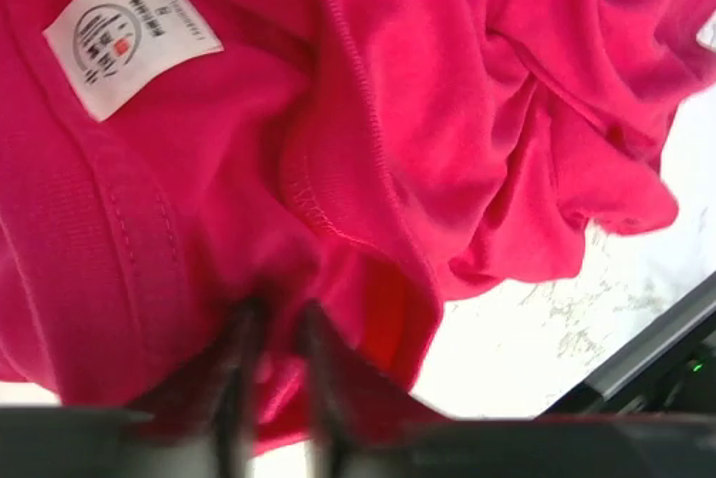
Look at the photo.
Mirror this picture across its vertical midline: is the white label at column 131, row 27 now left or right of centre? -> right
Cropping away the half of the image with the white label at column 131, row 27, which half would be kept, left or right? -> right
